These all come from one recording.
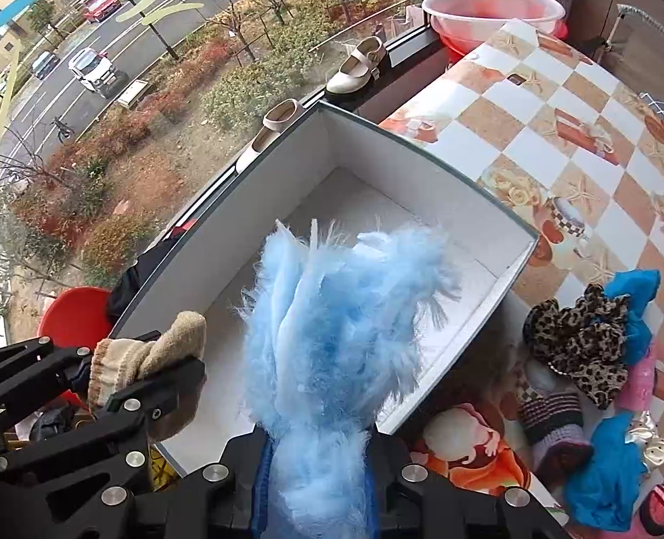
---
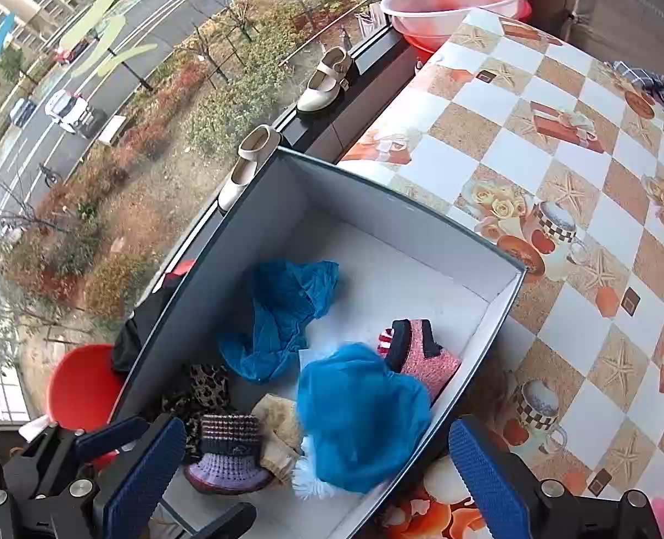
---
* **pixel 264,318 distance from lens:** 280 mm.
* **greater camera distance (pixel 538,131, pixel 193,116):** Pixel 193,116.
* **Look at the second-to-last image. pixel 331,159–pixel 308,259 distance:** 260 mm.
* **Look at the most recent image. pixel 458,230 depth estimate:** 208 mm.
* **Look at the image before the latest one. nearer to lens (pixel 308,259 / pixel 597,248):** Pixel 308,259.
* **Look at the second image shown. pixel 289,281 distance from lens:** 290 mm.
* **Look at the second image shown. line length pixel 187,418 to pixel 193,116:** 1526 mm.
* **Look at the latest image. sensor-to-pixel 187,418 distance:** 253 mm.
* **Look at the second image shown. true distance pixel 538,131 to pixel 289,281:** 326 mm.
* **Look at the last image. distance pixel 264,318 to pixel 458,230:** 170 mm.
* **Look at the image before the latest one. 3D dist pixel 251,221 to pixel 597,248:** 351 mm.
